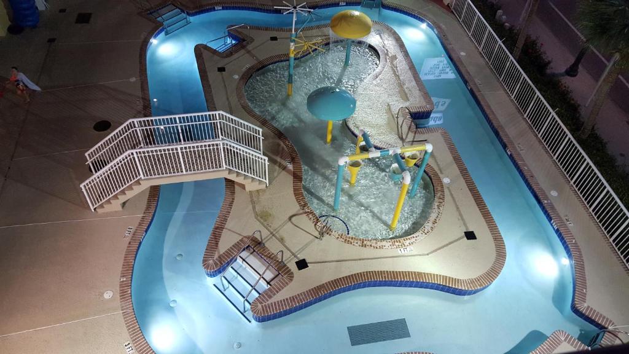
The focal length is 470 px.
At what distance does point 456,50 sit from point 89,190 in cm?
1485

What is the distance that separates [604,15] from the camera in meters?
13.3

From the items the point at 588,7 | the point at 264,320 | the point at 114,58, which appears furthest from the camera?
the point at 114,58

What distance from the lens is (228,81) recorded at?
1692 centimetres

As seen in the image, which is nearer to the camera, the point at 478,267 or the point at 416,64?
the point at 478,267

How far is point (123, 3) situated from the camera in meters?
19.9

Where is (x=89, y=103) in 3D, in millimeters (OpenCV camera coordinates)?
(-7404, -2421, 15438)

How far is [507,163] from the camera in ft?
50.9

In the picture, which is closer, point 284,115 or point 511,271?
point 511,271

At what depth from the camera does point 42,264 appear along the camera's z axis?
11.4 m

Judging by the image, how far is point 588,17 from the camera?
44.9 ft

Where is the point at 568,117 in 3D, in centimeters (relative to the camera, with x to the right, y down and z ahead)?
(920, -215, 1695)

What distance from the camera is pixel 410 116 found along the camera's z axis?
16375 millimetres

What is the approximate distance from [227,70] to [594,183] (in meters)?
12.6

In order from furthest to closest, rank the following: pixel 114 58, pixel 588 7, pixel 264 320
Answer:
pixel 114 58 → pixel 588 7 → pixel 264 320

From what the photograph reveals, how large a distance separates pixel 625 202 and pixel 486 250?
508 centimetres

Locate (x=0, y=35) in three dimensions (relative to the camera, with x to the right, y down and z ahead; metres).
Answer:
(-11.83, -5.31, 17.62)

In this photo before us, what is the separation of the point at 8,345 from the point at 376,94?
43.1 ft

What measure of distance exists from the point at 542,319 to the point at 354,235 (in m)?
5.21

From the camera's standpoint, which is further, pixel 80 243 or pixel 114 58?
pixel 114 58

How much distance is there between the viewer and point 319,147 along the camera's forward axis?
50.6ft

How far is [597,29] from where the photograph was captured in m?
13.5

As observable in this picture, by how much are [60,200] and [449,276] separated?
34.6 feet
